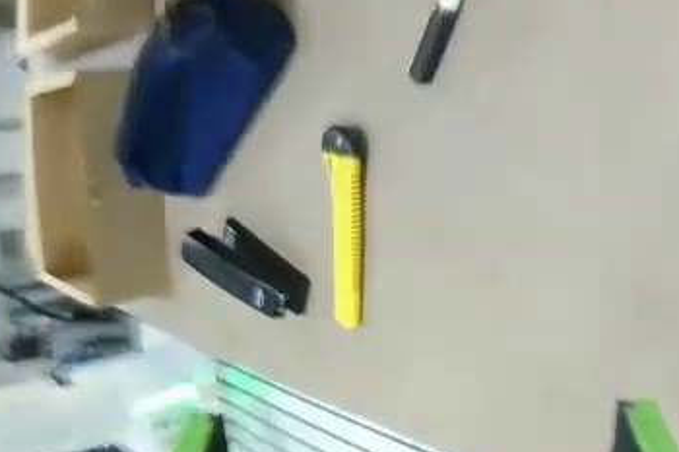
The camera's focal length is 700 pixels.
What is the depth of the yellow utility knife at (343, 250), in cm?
50.3
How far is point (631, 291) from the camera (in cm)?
34.2
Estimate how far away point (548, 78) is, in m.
0.360
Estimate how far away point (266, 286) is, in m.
0.519
